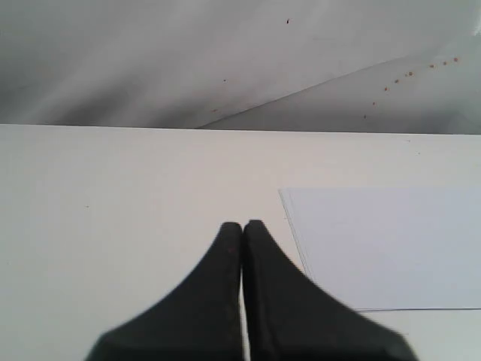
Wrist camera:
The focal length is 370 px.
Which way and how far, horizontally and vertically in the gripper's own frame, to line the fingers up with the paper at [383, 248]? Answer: right 0.168 metres, down 0.175 metres
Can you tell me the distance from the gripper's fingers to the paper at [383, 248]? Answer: about 0.366 metres
